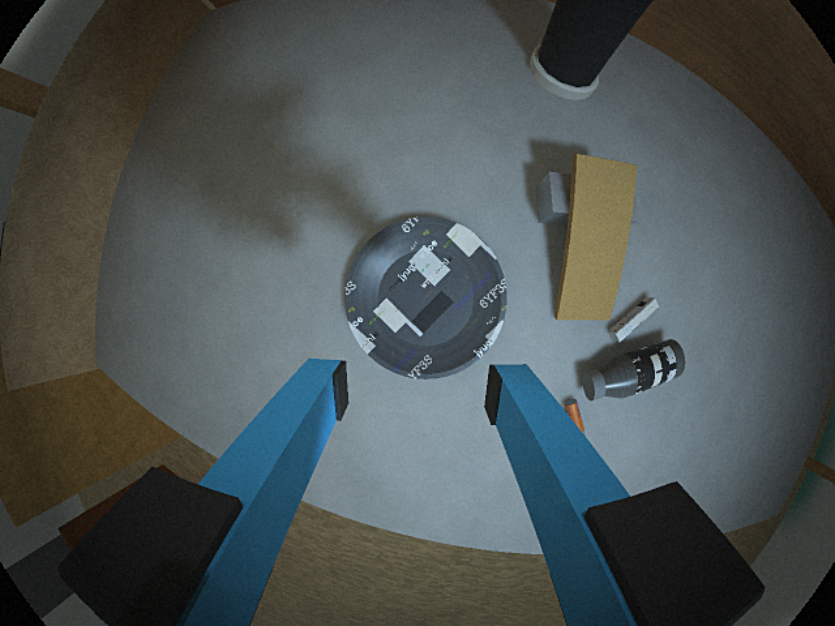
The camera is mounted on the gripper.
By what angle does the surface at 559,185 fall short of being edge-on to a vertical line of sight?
90°

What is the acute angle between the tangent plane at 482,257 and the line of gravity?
60°

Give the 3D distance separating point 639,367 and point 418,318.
235 mm

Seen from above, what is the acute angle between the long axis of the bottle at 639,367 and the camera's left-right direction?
12°

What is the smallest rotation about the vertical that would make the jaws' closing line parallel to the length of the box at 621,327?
36°

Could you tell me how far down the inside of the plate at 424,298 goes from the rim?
14 mm

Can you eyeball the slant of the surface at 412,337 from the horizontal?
1°

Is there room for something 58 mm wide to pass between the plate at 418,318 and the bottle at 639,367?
yep

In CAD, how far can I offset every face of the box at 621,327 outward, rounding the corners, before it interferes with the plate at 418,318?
125 mm

